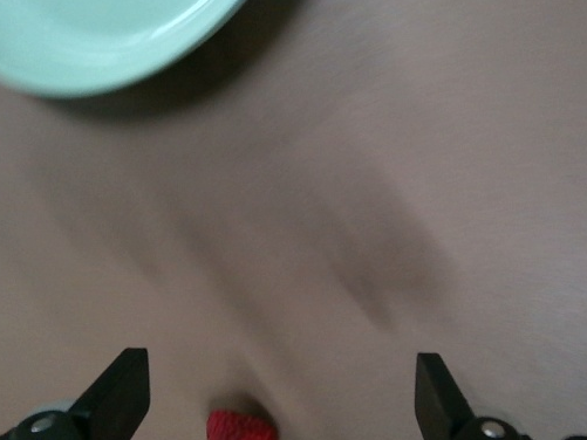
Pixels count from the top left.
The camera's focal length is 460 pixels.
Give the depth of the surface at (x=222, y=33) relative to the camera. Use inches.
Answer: 7.5 in
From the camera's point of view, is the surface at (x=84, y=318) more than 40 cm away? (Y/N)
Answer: N
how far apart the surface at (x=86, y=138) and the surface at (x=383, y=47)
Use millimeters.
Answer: 141 mm
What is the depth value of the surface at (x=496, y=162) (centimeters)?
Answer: 16.6 cm
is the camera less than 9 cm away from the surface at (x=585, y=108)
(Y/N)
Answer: N
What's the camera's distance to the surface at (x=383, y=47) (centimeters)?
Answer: 17.3 cm
